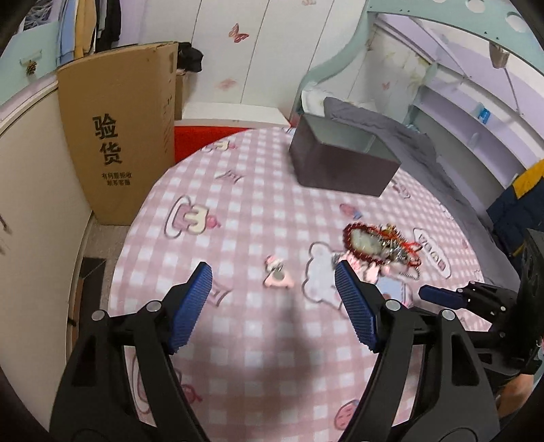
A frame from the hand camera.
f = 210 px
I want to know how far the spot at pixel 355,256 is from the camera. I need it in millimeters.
207
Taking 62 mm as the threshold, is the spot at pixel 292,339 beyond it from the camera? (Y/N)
Y.
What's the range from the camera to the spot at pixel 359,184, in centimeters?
27.7
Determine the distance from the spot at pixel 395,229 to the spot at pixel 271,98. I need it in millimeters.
1348
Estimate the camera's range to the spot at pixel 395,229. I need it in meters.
0.257
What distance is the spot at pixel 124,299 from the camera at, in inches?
4.7
